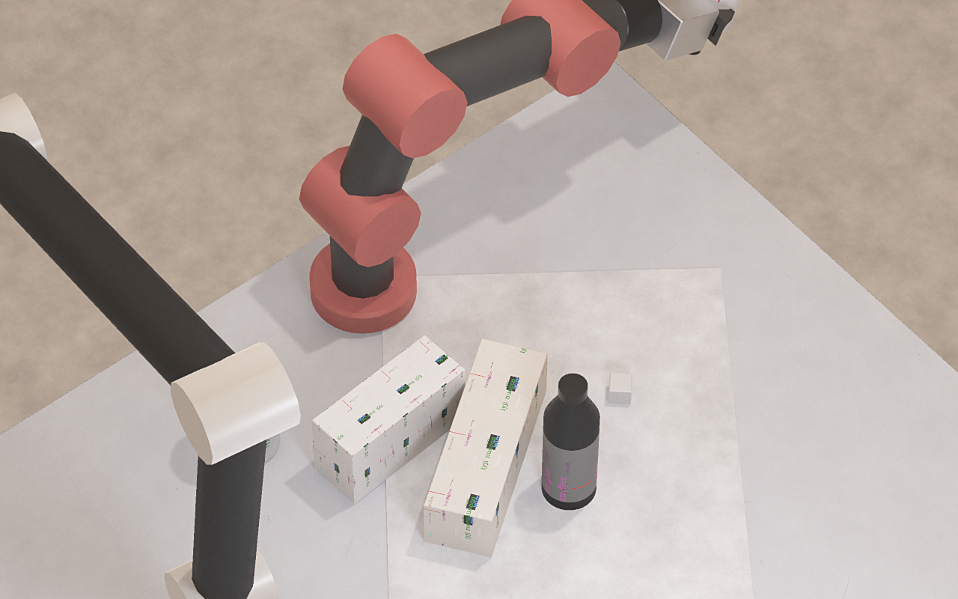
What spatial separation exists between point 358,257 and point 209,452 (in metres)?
0.68

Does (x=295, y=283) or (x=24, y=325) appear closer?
(x=295, y=283)

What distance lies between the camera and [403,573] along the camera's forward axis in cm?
349.0

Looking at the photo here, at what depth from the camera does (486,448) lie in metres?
3.50

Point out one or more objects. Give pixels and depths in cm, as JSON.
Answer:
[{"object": "bottle", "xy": [570, 445], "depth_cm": 344.2}]

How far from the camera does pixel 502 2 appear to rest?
17.099 ft

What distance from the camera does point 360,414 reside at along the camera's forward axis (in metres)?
3.50

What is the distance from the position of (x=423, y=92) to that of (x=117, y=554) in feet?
1.88

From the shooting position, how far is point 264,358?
9.578ft

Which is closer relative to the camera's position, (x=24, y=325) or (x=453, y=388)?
(x=453, y=388)

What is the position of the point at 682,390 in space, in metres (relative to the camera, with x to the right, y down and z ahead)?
(0.218, 0.097, 3.630)

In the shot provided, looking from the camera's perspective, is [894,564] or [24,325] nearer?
[894,564]

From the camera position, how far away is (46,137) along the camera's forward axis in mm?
5048

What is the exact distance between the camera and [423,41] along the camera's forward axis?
203.29 inches

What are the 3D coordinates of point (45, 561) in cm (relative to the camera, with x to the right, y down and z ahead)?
(-44.8, 27.1, 349.9)

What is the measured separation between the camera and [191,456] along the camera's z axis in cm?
357.9

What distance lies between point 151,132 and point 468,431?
1.66 meters

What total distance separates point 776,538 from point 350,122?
170.6 centimetres
